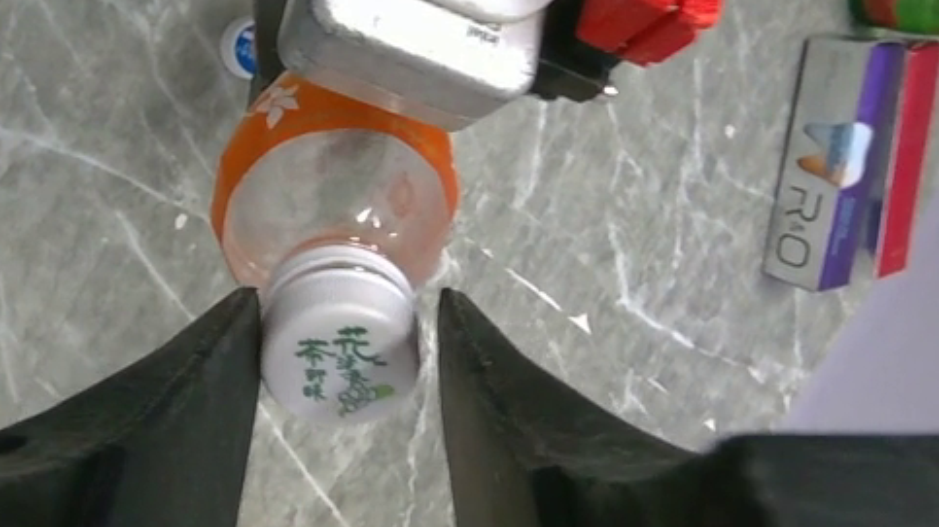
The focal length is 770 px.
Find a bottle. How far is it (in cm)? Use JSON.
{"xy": [335, 197], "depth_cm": 16.4}
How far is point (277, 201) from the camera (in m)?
0.17
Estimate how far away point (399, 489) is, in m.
0.51
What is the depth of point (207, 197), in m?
0.40
